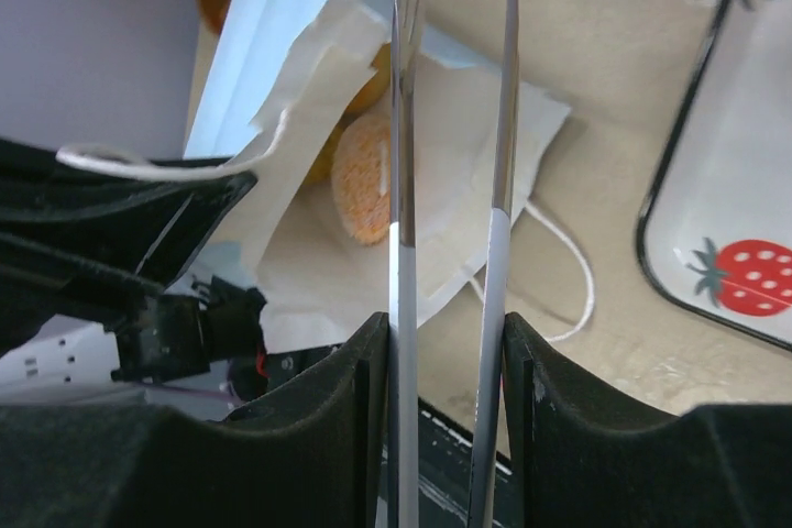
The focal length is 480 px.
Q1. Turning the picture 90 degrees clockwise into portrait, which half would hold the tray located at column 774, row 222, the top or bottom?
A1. bottom

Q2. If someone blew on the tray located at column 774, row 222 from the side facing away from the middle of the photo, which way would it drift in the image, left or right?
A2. left

